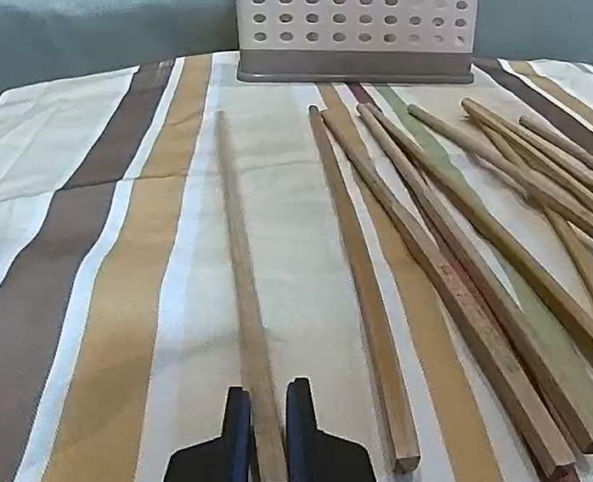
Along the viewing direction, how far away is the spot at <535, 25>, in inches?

20.3 in

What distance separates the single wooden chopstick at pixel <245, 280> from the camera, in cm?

17.6 cm

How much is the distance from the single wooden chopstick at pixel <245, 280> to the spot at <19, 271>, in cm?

8.9 cm

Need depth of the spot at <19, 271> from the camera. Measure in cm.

17.9 cm

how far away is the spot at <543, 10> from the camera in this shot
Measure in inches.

19.9 in

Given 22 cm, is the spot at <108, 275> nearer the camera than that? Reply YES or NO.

YES

